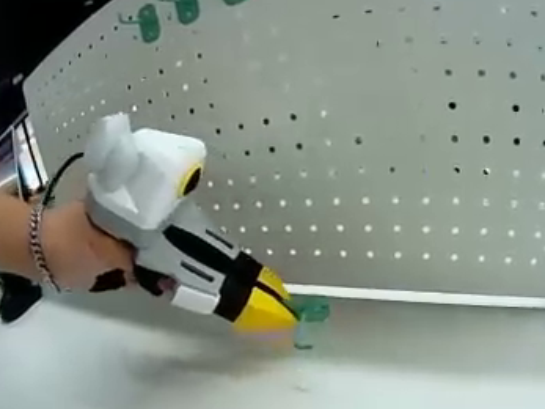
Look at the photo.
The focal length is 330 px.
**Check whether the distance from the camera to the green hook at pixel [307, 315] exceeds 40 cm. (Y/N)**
N

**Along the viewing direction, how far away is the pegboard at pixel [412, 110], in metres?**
0.235 m

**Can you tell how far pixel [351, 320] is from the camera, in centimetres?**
28.4 cm

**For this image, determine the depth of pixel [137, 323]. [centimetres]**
35.0 cm

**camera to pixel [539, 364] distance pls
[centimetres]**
17.3 cm

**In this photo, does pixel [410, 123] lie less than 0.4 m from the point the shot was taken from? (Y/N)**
Y

